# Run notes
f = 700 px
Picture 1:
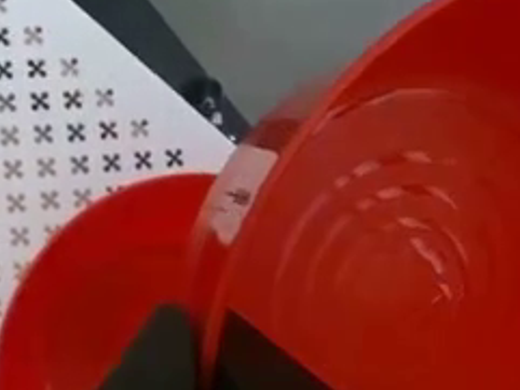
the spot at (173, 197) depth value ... 221 mm
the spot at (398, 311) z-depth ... 159 mm
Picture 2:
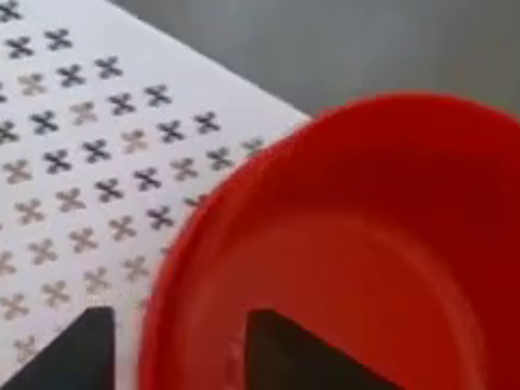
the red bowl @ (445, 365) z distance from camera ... 209 mm
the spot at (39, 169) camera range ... 186 mm
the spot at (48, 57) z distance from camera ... 196 mm
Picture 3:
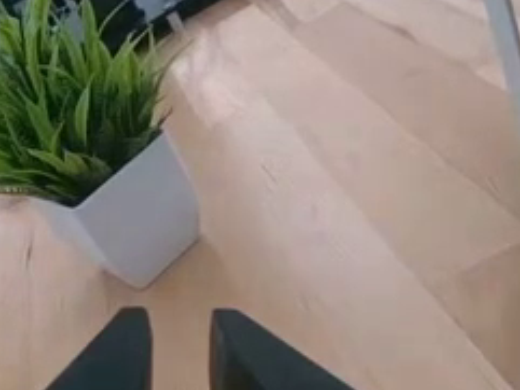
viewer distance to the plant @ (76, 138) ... 353 mm
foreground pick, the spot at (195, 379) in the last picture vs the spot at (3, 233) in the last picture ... the spot at (195, 379) in the last picture
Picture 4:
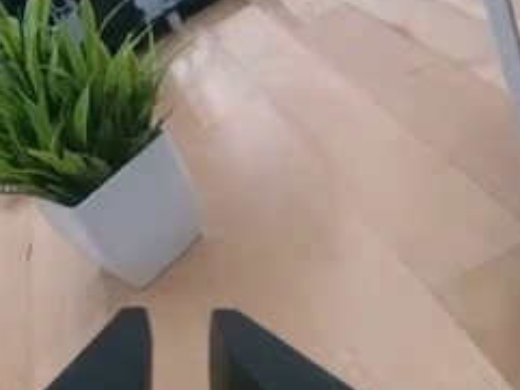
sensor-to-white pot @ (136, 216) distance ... 375 mm
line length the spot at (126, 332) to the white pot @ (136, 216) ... 286 mm
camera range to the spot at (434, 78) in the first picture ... 149 mm
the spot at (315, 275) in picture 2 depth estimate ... 198 mm
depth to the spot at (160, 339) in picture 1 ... 91 mm
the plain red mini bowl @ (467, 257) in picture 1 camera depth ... 163 mm
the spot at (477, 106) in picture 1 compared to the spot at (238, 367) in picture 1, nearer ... the spot at (238, 367) in picture 1
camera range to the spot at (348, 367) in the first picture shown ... 156 mm
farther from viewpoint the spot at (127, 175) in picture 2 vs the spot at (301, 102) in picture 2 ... the spot at (301, 102) in picture 2
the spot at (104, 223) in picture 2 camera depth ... 189 mm
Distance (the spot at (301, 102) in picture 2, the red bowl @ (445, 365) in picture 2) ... 1344 mm
